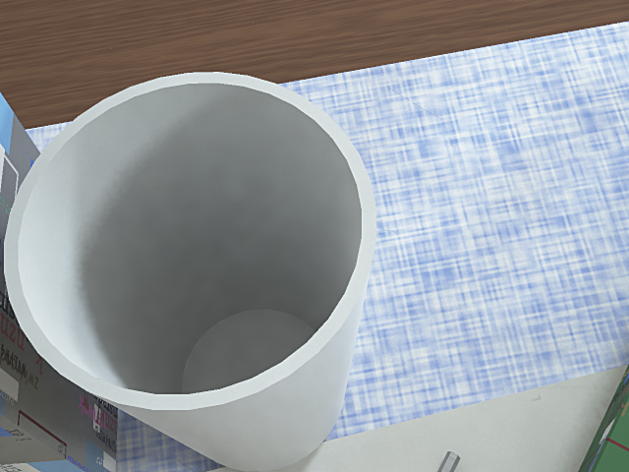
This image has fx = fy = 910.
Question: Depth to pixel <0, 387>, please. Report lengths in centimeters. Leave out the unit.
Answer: 19.7

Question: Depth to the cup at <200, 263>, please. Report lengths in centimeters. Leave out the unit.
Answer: 26.3

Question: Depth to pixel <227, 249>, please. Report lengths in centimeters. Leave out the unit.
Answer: 26.2

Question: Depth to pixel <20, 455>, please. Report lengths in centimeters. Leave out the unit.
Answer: 23.0

